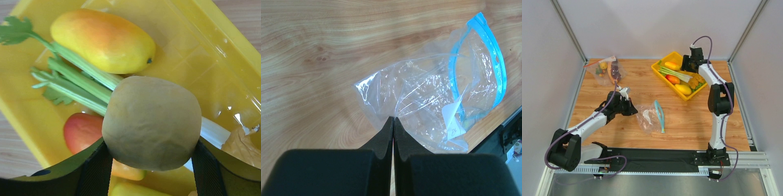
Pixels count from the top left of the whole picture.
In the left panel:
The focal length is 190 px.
A ruler laid along the fake food at pixel (x=102, y=39) would read about 10.6 centimetres.
The fake food at pixel (x=102, y=39) has a width of 5.7 centimetres.
Along the camera's viewing axis, the fake food at pixel (x=102, y=39) is 19.3 centimetres out.
